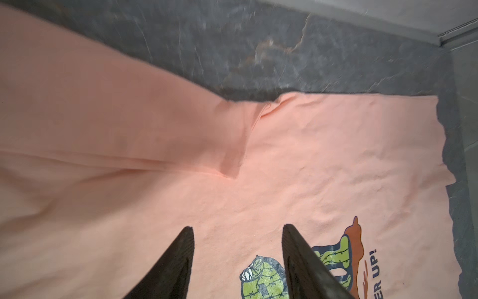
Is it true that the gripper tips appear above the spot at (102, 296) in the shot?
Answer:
yes
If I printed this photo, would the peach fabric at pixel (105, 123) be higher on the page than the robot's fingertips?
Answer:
yes
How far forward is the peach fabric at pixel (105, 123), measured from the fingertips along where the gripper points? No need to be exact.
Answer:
0.06 meters
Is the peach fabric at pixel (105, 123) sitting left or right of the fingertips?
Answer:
left
